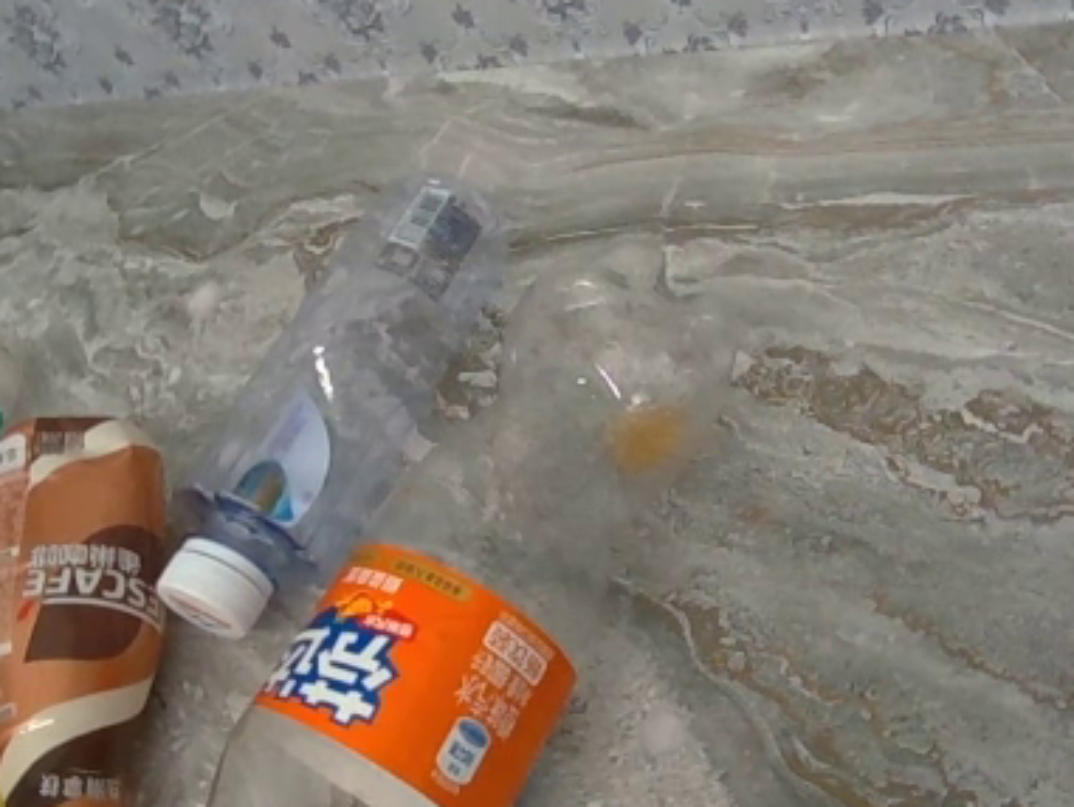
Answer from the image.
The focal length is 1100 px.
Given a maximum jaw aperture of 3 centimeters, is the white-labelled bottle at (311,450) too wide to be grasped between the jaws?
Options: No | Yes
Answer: Yes
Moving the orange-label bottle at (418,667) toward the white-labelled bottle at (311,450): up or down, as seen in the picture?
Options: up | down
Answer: up
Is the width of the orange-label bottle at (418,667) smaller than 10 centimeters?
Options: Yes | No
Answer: Yes
